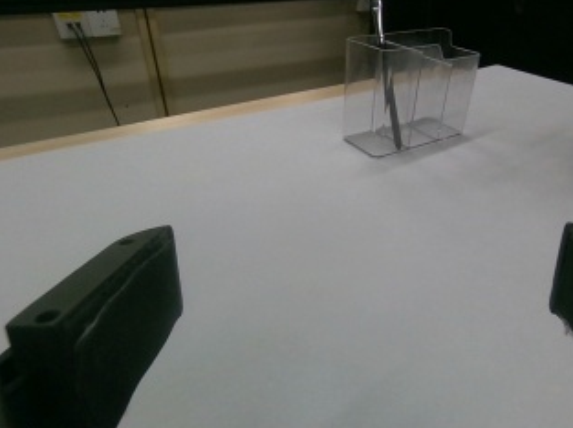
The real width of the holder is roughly 0.13 metres.
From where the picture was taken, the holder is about 0.37 metres away.
